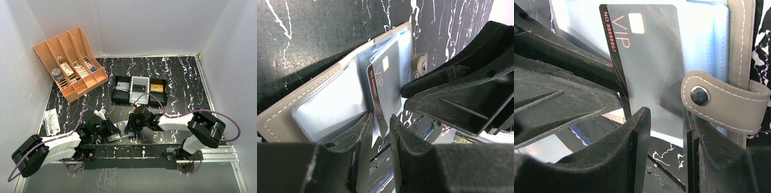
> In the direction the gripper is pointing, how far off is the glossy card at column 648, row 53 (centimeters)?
2.4cm
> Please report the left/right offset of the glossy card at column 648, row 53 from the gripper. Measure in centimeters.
1.0cm left
